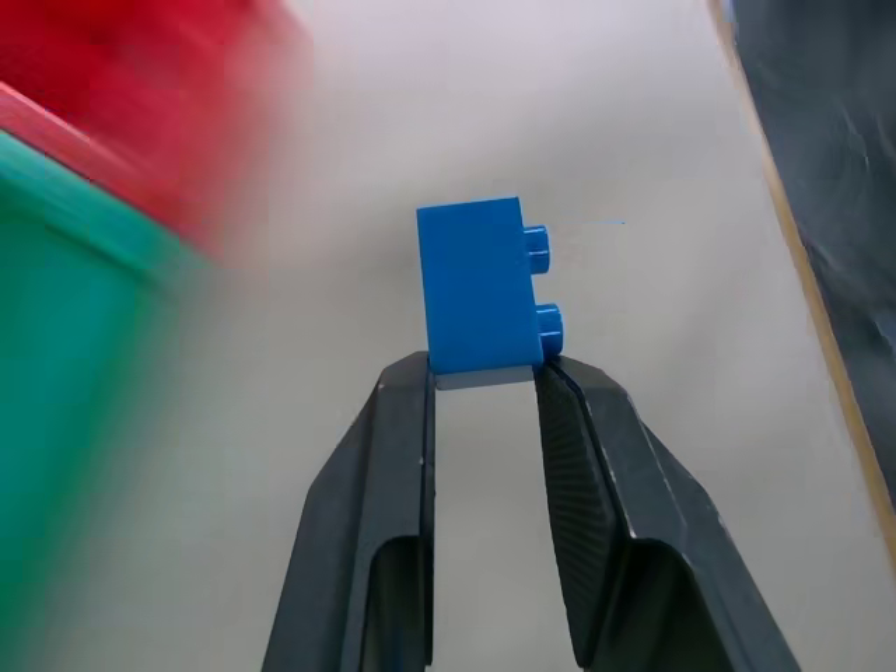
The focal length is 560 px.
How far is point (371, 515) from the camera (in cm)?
6.2
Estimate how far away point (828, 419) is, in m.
0.16
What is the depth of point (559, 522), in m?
0.08
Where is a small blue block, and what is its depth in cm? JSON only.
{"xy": [480, 289], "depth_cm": 9.4}
